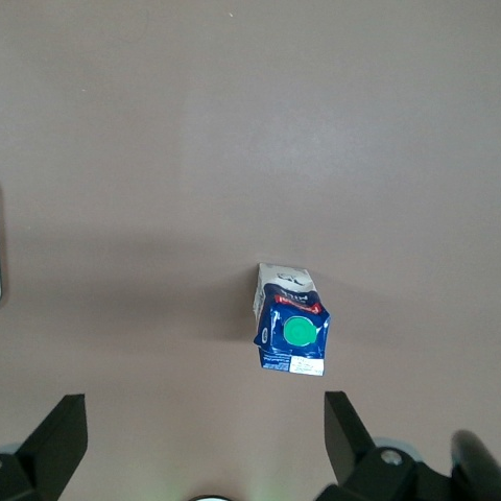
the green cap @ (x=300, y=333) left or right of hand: right
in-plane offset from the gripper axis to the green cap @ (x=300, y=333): right: 8.7 cm and down: 6.0 cm
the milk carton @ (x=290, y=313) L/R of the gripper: right
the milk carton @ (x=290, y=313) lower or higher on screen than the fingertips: higher
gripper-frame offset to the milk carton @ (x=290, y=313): right: 7.9 cm, down: 4.2 cm and forward: 28.4 cm
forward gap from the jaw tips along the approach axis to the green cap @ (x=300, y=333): 26.9 cm
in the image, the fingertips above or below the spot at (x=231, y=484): above
